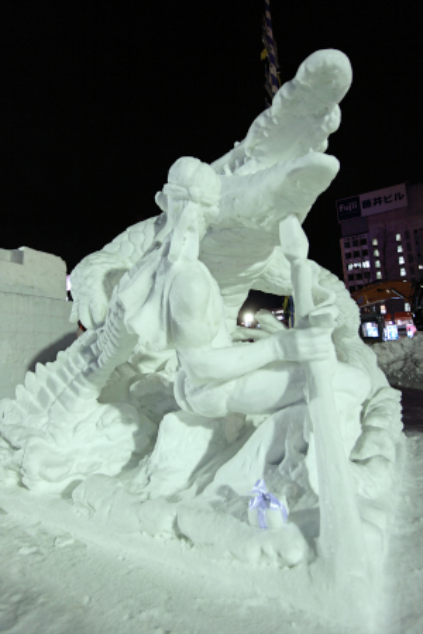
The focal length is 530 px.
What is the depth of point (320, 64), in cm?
331.0
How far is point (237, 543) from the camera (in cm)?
288.7
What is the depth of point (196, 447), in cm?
395.5
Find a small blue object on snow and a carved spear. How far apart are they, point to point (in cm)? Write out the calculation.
Small blue object on snow: pixel (265, 507), depth ≈ 289.6 cm
Carved spear: pixel (325, 424), depth ≈ 286.9 cm
Offset across the image ≈ 56.1 cm
Depth offset = 289.6 - 286.9 = 2.7 cm
Total distance = √(offset across the image² + depth offset²) = √(56.1² + 2.7²) = 56.2 cm
